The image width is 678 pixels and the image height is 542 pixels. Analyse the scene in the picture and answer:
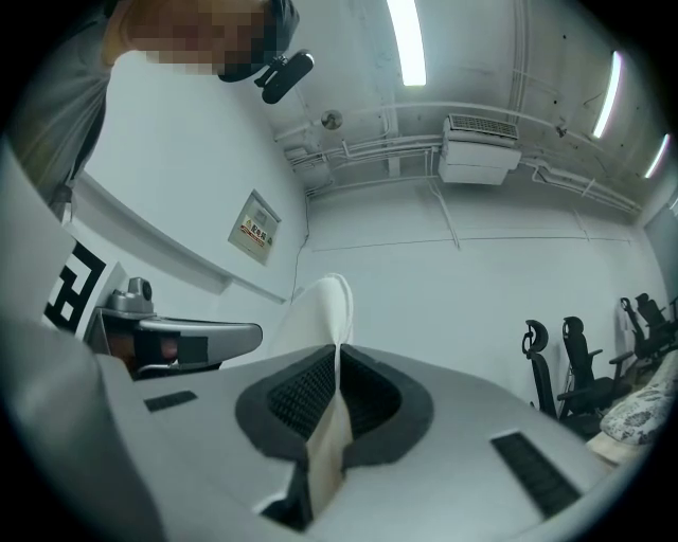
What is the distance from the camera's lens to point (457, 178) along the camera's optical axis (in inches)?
54.79

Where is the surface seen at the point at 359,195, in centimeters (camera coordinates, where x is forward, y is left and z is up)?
(194.7, -25.8, 95.5)

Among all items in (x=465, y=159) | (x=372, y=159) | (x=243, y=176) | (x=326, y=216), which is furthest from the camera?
(x=326, y=216)

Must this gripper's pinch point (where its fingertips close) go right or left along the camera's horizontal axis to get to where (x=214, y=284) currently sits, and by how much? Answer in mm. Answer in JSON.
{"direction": "left", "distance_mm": 871}

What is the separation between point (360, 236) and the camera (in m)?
1.699

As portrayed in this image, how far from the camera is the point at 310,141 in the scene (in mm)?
1424

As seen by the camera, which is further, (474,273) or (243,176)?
(474,273)

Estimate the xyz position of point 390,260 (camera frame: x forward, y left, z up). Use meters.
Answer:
(1.494, -0.488, 0.077)

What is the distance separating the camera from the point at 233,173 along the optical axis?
93.0cm

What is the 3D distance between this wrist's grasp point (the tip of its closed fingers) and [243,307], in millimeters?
1223

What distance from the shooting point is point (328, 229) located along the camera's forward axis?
186.7 centimetres

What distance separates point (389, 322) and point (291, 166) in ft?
6.480

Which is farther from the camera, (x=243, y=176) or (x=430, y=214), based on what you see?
(x=430, y=214)

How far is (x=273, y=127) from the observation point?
1.255 metres

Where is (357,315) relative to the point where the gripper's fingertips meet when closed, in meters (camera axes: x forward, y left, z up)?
(1.267, -0.164, -0.364)

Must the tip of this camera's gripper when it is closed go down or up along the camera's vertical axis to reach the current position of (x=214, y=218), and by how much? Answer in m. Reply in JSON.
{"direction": "up", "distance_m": 0.368}

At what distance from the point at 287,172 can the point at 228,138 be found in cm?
81.2

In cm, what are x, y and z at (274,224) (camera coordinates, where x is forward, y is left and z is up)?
(144.6, 62.5, 42.5)

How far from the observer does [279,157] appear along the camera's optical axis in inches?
56.36

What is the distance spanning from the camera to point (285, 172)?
5.094ft

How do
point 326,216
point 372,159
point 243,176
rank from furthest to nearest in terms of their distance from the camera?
point 326,216
point 372,159
point 243,176

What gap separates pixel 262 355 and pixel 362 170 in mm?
2363

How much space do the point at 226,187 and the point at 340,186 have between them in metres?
1.389

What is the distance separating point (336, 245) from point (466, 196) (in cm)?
168.0

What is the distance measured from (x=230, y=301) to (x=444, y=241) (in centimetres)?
190.8

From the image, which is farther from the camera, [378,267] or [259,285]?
[378,267]

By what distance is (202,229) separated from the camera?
0.749 m
